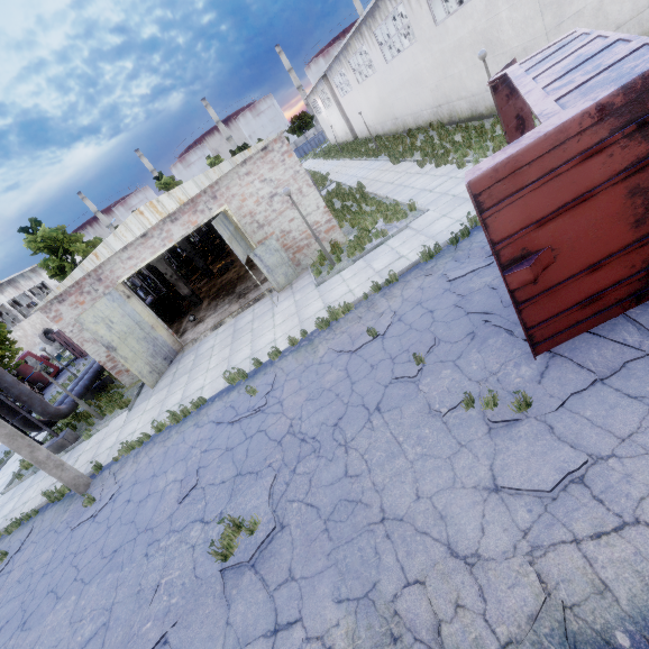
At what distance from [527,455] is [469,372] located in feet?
6.09

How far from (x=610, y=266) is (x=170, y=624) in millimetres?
8544

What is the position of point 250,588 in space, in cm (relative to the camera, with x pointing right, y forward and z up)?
(-110, 536, -394)

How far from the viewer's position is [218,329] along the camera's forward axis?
16405mm

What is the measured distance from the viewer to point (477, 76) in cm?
1746

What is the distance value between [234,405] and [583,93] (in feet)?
31.1

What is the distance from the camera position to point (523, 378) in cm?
556

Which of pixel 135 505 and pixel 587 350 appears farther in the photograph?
pixel 135 505

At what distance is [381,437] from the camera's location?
6.29m

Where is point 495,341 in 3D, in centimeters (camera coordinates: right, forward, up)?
(307, 644, -31)

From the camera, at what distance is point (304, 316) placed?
39.9 ft

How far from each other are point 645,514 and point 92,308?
1602 cm

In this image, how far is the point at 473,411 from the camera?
5654mm

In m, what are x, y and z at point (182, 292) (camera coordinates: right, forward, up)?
(-8.45, 21.38, 1.91)

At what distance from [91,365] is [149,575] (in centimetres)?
1674

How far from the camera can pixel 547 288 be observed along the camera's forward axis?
17.0 ft

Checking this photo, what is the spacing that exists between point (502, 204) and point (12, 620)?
12.9m

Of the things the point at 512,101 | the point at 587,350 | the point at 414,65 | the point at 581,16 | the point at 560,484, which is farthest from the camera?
the point at 414,65

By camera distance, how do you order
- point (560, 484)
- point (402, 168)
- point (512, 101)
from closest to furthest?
point (560, 484)
point (512, 101)
point (402, 168)

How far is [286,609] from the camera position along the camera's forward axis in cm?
489

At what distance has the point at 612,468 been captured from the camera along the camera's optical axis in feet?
13.3

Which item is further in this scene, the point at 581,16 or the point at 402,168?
the point at 402,168

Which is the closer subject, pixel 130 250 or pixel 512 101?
pixel 512 101
